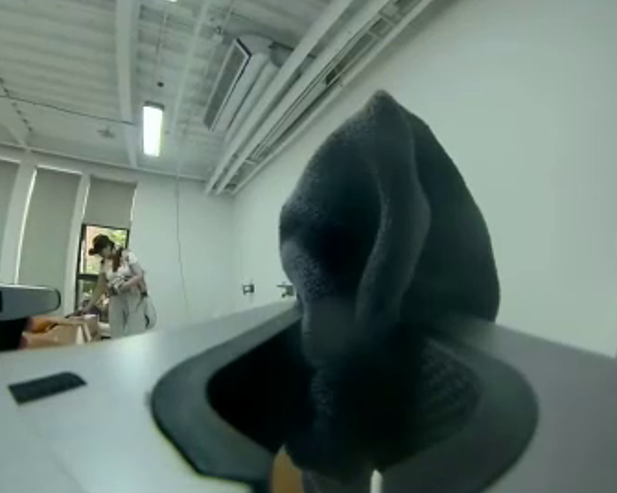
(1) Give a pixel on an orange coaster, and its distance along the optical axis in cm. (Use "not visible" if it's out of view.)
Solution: not visible
